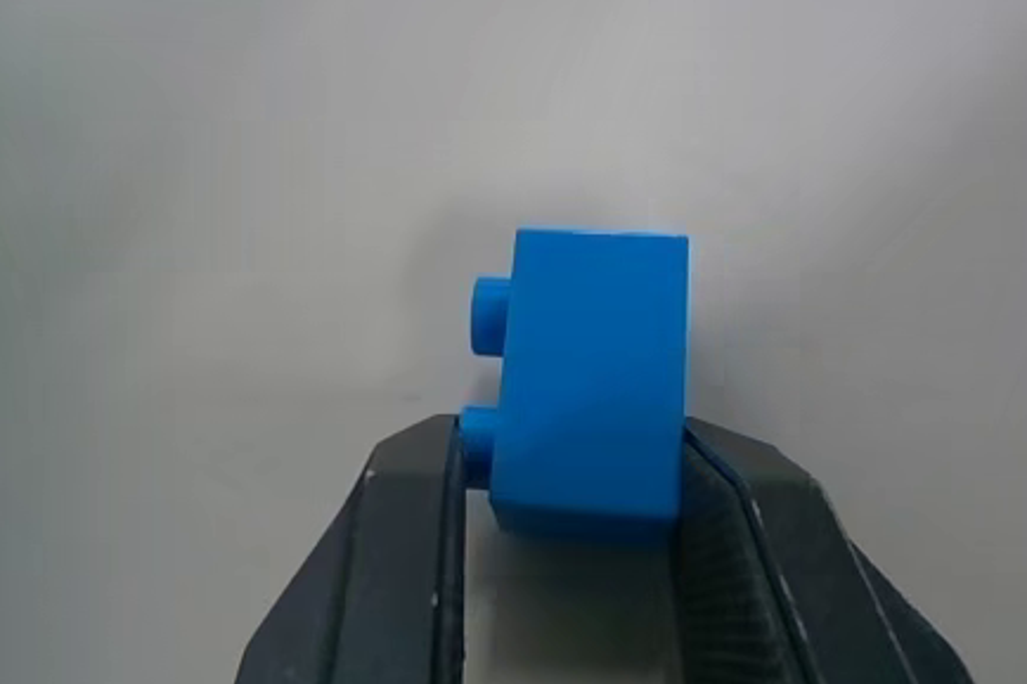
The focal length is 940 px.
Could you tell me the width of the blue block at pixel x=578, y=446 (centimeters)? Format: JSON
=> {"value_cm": 1.7}
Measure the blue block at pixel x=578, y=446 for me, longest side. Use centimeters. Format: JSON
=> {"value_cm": 3.0}
